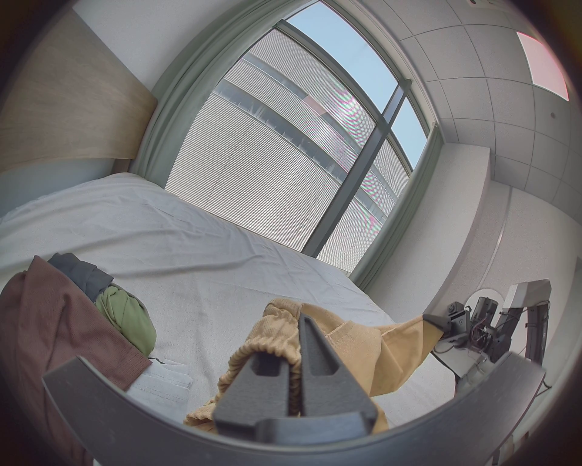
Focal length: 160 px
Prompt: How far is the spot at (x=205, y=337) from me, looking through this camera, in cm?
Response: 25.5 cm

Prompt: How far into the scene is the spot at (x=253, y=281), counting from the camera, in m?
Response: 0.550 m

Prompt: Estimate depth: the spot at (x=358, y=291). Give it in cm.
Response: 120.7 cm

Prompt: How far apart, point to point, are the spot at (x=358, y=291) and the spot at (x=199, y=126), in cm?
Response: 173.5 cm

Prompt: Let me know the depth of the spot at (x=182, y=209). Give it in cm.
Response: 73.7 cm

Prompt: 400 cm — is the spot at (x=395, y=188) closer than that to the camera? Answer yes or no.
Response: Yes

